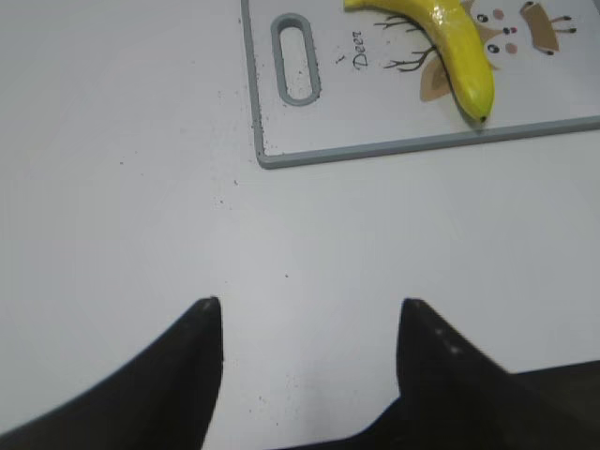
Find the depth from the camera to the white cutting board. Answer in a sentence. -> That's 0.431 m.
